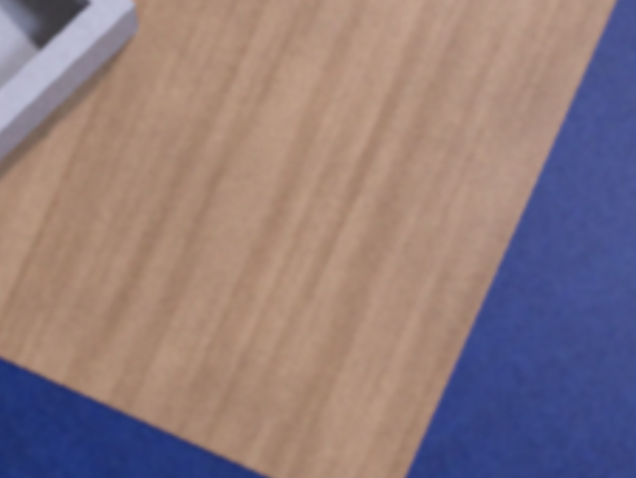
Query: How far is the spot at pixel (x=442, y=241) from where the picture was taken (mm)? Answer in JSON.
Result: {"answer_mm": 215}
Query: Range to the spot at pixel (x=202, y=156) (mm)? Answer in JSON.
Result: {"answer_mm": 207}
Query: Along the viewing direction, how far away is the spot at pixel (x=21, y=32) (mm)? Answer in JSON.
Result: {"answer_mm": 199}
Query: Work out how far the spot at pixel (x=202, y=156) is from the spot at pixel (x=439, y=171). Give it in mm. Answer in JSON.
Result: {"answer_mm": 57}
